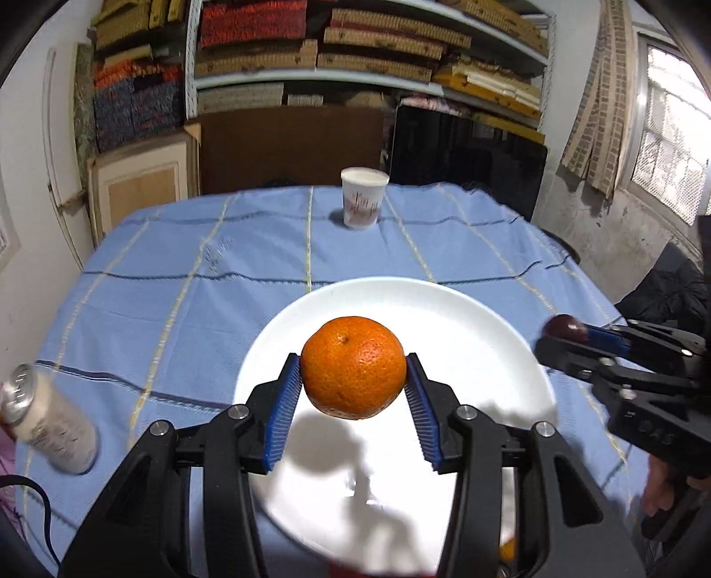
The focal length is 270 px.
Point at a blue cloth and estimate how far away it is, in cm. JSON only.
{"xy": [151, 336], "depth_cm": 22.7}
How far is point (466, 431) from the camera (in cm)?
6.9
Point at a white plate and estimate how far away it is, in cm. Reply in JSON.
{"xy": [354, 490], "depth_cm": 14.9}
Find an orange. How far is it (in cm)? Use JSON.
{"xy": [354, 368], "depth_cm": 10.4}
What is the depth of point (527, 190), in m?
1.308
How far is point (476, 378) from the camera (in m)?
0.225
